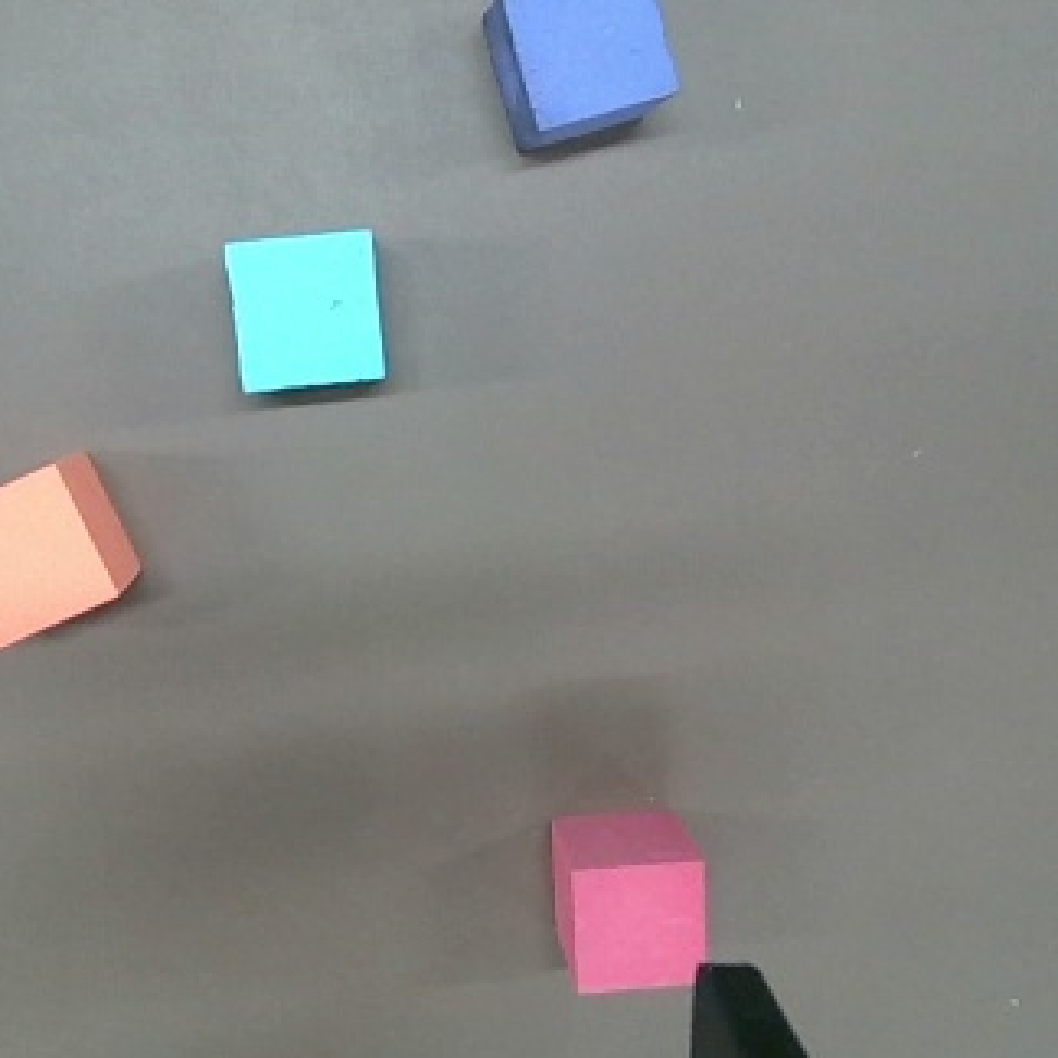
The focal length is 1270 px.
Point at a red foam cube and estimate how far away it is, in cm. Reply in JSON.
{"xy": [631, 873], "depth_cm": 54.5}
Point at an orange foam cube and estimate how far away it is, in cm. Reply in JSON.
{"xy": [37, 550], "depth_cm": 51.0}
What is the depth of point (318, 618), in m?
0.583
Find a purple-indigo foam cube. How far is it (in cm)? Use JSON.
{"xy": [579, 50], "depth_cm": 49.0}
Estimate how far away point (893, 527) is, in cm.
58.9
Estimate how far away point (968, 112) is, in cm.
56.0
